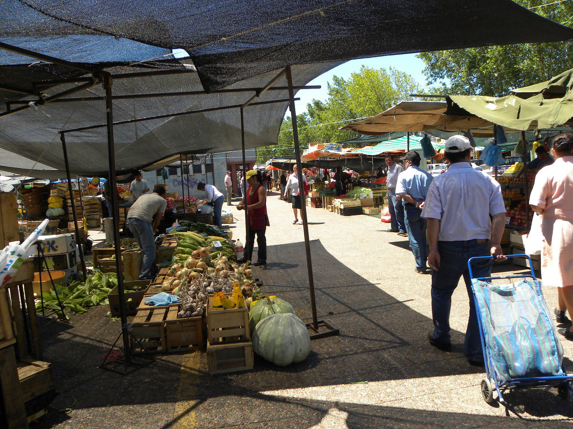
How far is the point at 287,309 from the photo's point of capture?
4.69 m

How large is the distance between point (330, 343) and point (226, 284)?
5.13 feet

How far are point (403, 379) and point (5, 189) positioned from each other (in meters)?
12.4

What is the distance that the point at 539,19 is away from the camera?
3.40 m

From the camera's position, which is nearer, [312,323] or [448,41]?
[448,41]

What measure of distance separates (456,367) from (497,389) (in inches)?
30.7

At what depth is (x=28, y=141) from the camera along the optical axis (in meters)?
8.52

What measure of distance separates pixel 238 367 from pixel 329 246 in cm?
663

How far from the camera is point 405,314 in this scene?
17.5ft

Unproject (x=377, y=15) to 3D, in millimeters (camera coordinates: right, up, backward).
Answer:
(759, 1664, -3411)

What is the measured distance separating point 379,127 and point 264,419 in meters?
9.20

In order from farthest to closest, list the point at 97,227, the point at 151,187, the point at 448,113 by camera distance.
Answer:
the point at 151,187 → the point at 97,227 → the point at 448,113

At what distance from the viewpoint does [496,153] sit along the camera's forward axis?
865 cm

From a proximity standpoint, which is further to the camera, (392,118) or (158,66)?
(392,118)

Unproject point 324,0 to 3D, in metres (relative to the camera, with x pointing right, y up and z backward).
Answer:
(0.29, 1.65, -3.15)

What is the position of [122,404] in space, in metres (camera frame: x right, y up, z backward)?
(-1.43, -1.66, -3.55)

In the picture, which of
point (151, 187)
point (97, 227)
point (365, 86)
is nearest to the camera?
point (97, 227)

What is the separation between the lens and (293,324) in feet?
13.7

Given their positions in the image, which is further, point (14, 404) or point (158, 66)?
point (158, 66)

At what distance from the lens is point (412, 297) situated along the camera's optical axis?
238 inches

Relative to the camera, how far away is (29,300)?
397 centimetres

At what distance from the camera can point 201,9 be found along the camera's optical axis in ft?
10.4

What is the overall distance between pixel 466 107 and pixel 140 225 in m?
6.15
